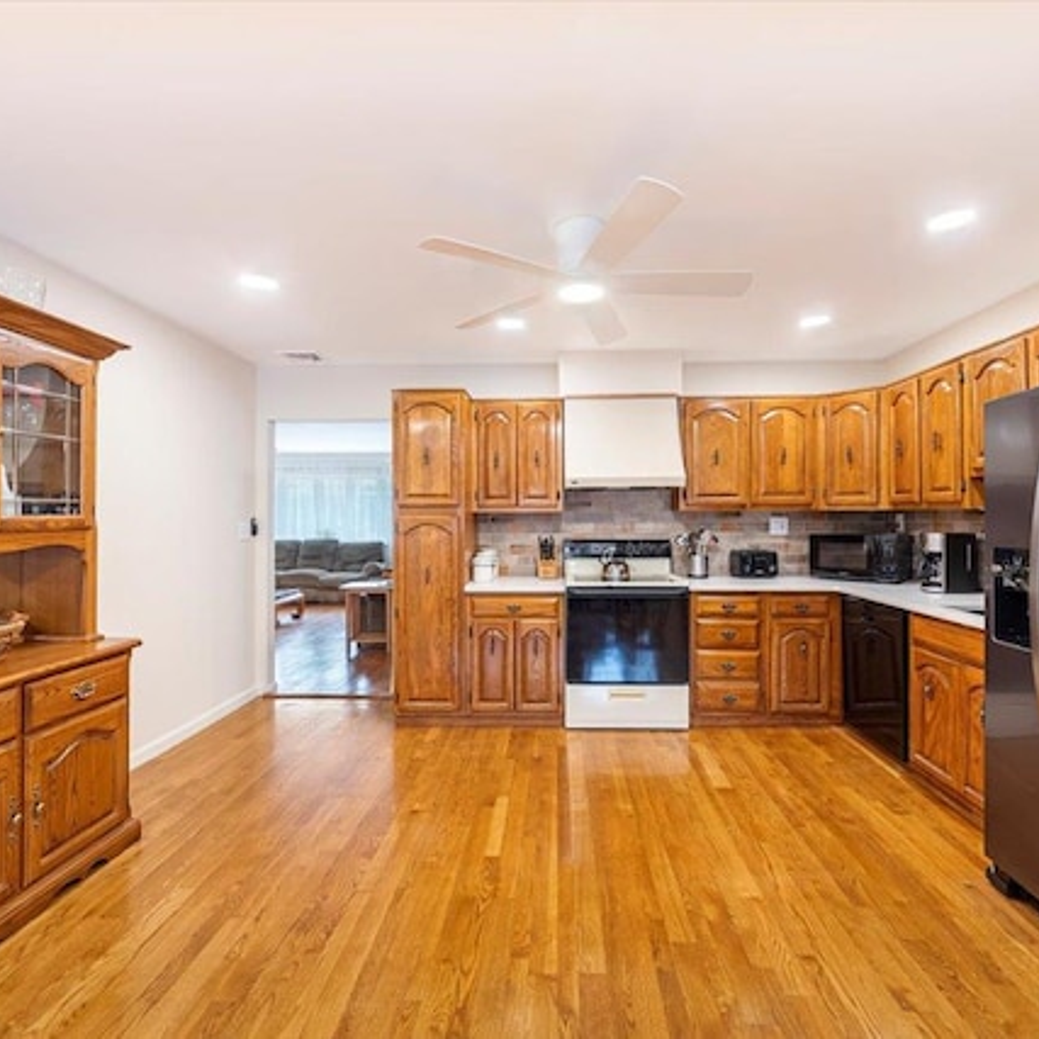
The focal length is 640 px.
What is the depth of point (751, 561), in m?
4.70
